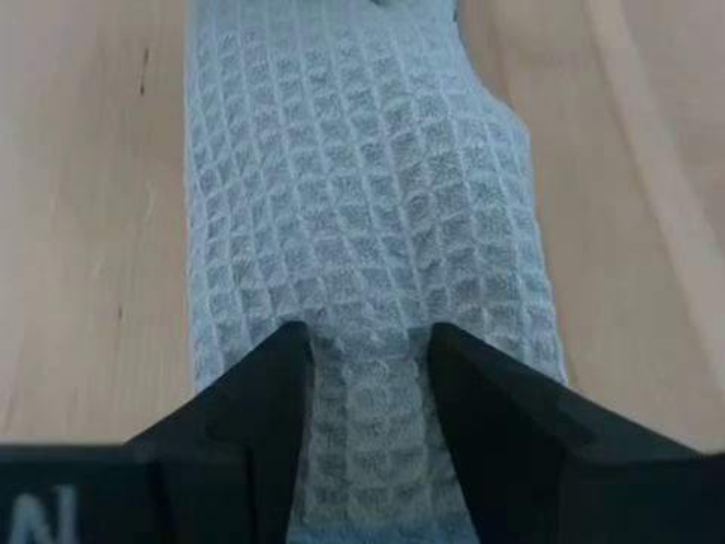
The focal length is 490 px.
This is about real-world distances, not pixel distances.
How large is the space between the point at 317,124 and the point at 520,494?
0.09 m

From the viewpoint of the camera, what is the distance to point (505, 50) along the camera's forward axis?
0.18 m

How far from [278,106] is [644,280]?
108 mm

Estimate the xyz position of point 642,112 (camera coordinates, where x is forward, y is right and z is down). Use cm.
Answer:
(16.6, 8.9, -5.1)

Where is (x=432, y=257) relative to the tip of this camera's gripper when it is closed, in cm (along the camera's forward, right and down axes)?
(0.2, 1.6, -2.2)

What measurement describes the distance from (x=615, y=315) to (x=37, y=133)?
0.620 ft

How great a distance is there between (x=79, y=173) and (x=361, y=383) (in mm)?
117

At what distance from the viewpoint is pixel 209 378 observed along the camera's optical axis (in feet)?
0.35

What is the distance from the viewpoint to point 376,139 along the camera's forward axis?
11.9cm

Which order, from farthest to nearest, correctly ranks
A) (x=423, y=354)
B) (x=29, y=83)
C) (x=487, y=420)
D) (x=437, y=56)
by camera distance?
(x=29, y=83), (x=437, y=56), (x=423, y=354), (x=487, y=420)

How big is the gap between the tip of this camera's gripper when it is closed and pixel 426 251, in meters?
0.03

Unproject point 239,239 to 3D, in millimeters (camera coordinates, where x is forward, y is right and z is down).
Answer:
(115, -30, -8)

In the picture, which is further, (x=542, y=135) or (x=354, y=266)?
(x=542, y=135)

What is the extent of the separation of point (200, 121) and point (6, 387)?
0.09m

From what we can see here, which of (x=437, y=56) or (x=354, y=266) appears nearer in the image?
(x=354, y=266)

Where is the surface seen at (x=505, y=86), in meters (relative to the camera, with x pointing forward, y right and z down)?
(0.170, 0.048, -0.062)

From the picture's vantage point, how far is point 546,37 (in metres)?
0.18

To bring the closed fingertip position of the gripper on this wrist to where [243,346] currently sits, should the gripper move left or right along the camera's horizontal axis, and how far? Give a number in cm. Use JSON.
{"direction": "left", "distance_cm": 2.6}

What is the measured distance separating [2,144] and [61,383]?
92 millimetres

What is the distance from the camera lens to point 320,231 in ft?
0.37

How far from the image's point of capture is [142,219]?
0.14 m

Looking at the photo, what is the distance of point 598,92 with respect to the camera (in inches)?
6.66

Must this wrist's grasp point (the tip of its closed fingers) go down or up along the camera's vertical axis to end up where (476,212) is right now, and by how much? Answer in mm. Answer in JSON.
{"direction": "up", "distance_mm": 32}

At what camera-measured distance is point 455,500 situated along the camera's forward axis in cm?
10.2

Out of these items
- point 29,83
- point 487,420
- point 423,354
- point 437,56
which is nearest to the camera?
point 487,420

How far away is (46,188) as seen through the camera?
5.82 inches
